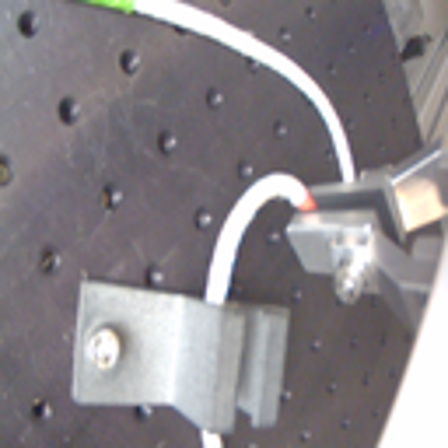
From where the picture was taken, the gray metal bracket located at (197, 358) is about 4.2 inches away.
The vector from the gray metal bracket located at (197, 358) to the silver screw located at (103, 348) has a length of 1.1 inches.
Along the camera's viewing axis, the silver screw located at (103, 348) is 3.9 inches out.
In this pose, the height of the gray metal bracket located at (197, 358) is 1.1 inches.
